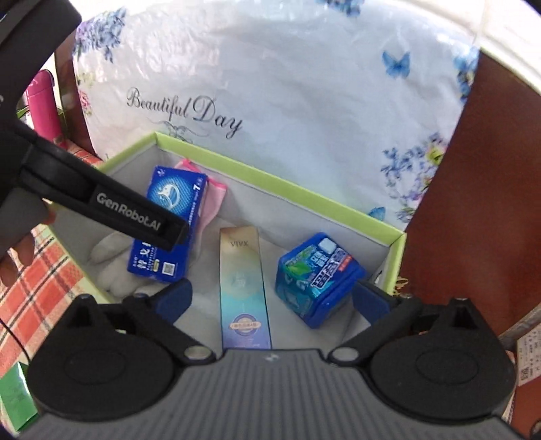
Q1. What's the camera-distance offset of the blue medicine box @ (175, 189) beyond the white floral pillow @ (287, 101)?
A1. The blue medicine box @ (175, 189) sits 0.057 meters further back.

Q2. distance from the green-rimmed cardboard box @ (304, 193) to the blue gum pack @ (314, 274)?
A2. That's roughly 0.065 meters.

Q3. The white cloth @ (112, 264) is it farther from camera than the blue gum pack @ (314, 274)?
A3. Yes.

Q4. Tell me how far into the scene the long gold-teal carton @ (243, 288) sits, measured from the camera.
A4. The depth is 0.204 meters.

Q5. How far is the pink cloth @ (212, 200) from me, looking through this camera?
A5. Close to 0.240 meters.

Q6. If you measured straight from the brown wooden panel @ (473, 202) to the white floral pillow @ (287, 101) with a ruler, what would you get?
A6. Straight line: 0.157 meters.

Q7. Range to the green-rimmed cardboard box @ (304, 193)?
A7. Roughly 0.201 meters.

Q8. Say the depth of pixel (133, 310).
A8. Depth: 0.073 meters.

